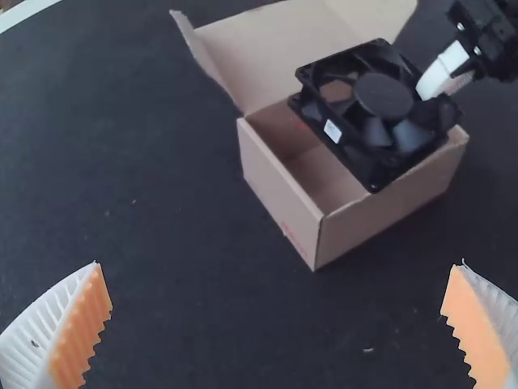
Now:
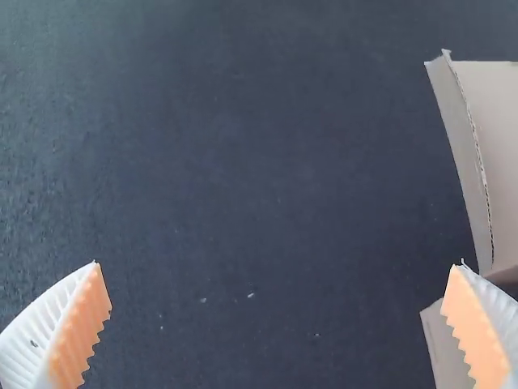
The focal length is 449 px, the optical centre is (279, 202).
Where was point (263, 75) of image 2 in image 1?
[119, 89]
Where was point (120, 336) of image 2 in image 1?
[61, 256]
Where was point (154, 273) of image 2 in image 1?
[75, 213]
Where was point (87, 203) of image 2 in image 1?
[27, 192]
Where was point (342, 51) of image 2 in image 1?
[167, 59]
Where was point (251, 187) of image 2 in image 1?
[122, 149]
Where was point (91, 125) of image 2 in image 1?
[20, 151]
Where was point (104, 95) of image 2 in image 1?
[25, 133]
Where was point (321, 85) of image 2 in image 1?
[156, 82]
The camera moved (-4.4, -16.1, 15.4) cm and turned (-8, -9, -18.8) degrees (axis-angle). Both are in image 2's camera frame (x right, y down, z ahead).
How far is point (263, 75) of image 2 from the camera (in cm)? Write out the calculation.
In image 1: (119, 89)
Lens distortion: too large to triangulate
Estimated depth ~ 38.9 cm
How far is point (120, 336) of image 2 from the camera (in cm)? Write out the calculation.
In image 1: (61, 256)
Lens distortion: too large to triangulate
Estimated depth ~ 28.3 cm
